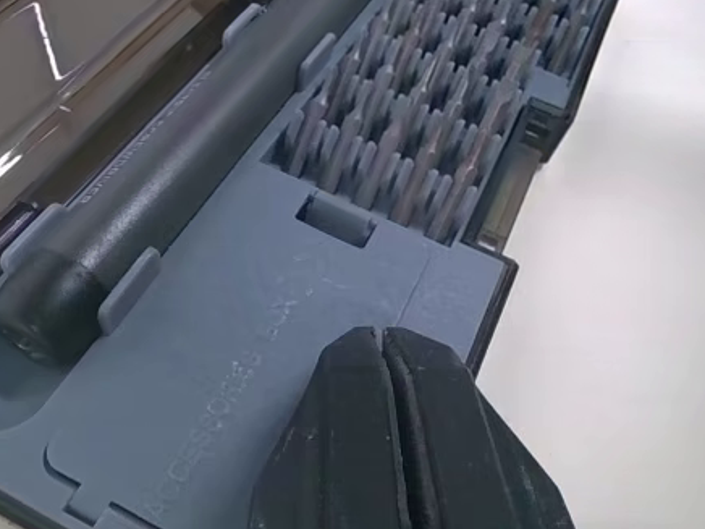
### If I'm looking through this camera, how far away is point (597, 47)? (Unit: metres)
Depth: 0.168 m.

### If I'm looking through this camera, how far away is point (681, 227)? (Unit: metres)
Depth: 0.152 m.

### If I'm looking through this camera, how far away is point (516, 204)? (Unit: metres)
Depth: 0.136 m.

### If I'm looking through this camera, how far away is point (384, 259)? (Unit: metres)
Depth: 0.118 m.

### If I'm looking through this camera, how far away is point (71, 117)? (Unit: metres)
Depth: 0.141 m.

